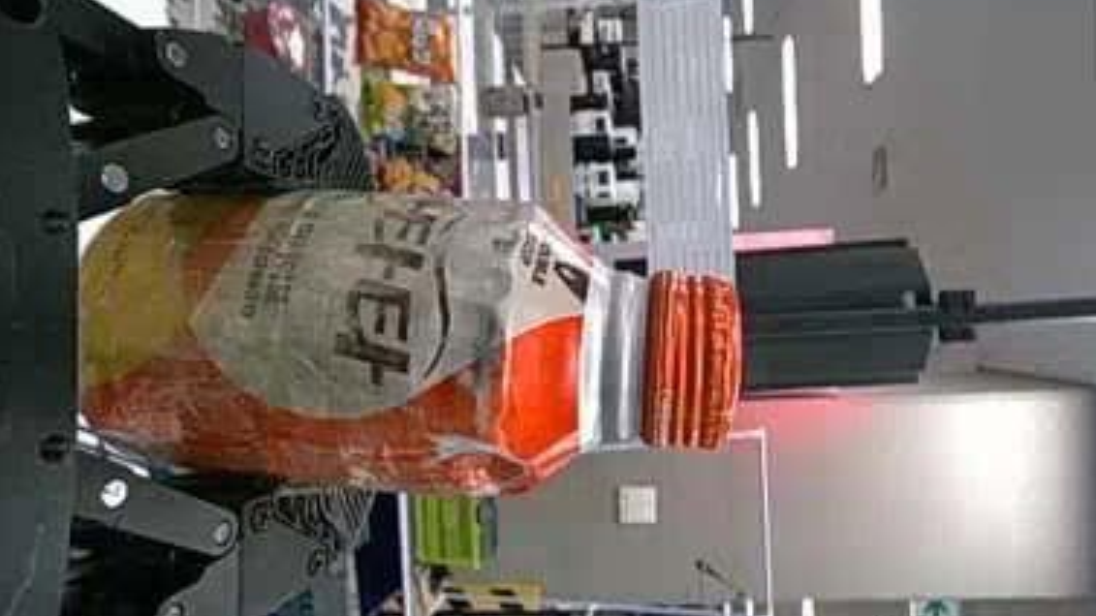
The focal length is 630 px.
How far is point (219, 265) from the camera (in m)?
0.13
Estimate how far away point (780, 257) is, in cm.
148.9
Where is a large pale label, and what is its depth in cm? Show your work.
Position in the image: (338, 300)
Endpoints: (202, 300), (580, 316)
Size in pixels = √((580 - 202)² + (316 - 300)²) = 378 px
Physical size ≈ 7.9 cm
Distance = focal length × physical size / size in pixels = 630 × 7.9 / 378 = 13.2 cm
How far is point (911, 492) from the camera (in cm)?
209.3
